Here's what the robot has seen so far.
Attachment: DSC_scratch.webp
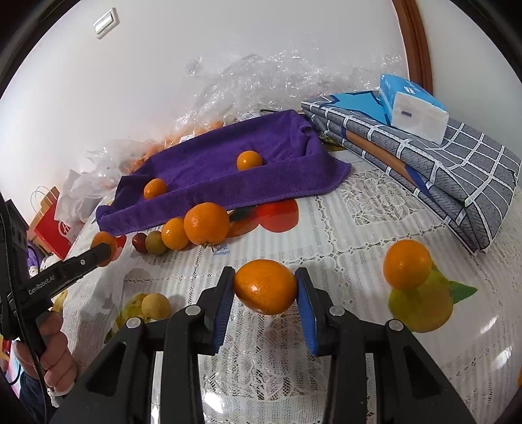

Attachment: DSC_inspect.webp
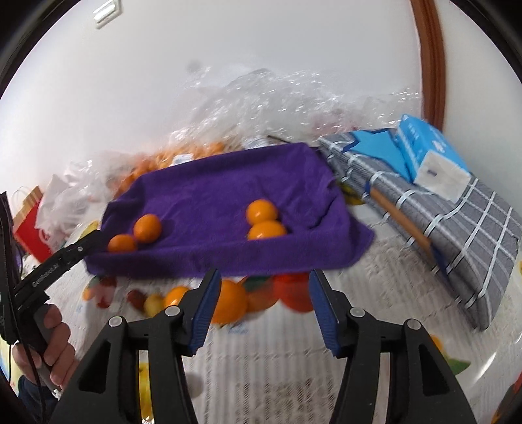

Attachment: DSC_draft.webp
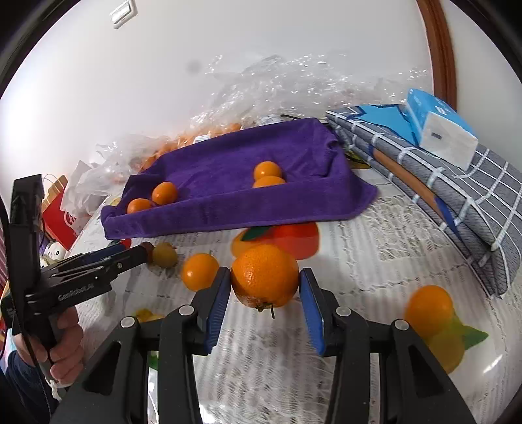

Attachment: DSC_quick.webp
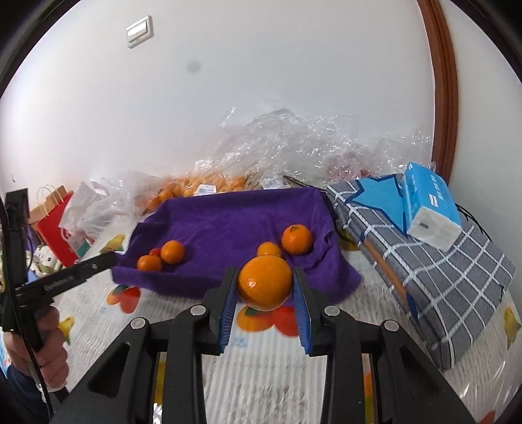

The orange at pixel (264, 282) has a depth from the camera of 10.1 cm.
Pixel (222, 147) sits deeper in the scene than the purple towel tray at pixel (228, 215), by 8.7 cm.
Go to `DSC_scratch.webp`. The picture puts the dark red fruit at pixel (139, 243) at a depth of 20.4 cm.
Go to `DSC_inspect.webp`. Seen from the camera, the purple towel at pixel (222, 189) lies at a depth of 30.4 cm.
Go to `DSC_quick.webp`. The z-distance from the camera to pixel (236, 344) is 19.1 cm.
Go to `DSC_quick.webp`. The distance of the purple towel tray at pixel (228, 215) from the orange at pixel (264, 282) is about 29.9 cm.
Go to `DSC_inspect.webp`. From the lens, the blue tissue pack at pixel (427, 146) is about 17.3 cm away.
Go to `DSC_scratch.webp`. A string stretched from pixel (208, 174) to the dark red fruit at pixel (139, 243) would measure 14.4 cm.
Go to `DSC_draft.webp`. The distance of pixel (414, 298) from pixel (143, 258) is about 23.4 cm.
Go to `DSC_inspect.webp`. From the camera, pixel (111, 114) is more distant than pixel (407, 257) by 20.0 cm.
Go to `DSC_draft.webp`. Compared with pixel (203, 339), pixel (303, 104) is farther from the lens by 29.7 cm.
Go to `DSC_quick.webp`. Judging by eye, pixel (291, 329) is 19.9 cm from the camera.
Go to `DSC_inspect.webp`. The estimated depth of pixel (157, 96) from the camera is 36.7 cm.
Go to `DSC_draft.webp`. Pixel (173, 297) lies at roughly 16.1 cm from the camera.
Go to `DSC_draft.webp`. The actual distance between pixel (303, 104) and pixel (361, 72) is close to 18.5 cm.
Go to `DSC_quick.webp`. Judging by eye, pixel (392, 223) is 25.6 cm from the camera.
